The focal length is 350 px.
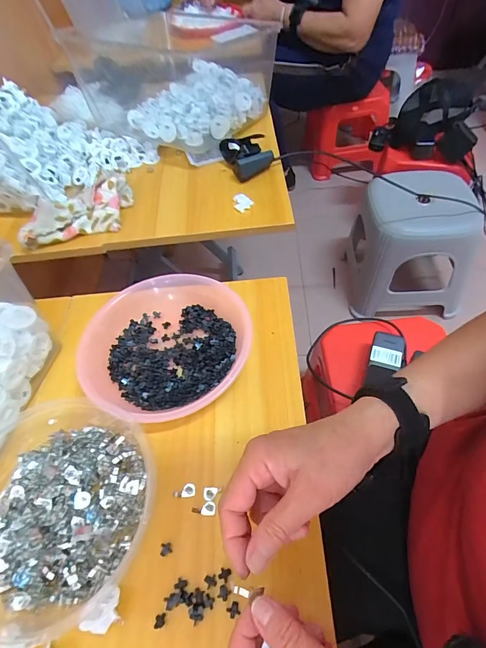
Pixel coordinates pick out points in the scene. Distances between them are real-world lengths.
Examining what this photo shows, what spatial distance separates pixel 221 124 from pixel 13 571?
704mm

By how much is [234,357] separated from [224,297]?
89mm

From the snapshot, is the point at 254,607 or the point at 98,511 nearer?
the point at 254,607

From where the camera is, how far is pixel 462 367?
0.28m

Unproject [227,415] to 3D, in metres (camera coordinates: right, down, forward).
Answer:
(-0.015, 0.096, 0.370)

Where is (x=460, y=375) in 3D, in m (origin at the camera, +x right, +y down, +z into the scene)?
(0.177, 0.042, 0.277)

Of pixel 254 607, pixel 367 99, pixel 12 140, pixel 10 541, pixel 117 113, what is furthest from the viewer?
pixel 367 99

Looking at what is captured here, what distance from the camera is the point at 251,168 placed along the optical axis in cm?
63.4

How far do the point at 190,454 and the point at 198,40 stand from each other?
107.9 centimetres

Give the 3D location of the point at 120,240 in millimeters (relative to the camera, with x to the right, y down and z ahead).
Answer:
(-187, -127, 567)

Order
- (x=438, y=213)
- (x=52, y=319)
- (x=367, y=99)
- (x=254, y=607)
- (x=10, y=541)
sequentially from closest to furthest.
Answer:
(x=254, y=607), (x=10, y=541), (x=52, y=319), (x=438, y=213), (x=367, y=99)

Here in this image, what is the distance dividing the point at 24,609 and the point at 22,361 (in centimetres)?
22.7

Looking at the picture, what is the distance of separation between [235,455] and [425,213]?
77.4 centimetres

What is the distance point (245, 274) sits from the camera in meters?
1.20

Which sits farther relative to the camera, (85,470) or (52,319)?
(52,319)

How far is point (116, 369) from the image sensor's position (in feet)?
1.38

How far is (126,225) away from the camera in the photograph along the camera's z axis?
58.3 cm

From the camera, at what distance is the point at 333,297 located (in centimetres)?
110.0

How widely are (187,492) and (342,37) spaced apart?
1.17 m

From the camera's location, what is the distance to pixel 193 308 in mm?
459

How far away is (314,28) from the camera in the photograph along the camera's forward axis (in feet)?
3.10

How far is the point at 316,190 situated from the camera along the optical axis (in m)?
1.42

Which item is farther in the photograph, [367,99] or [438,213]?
[367,99]
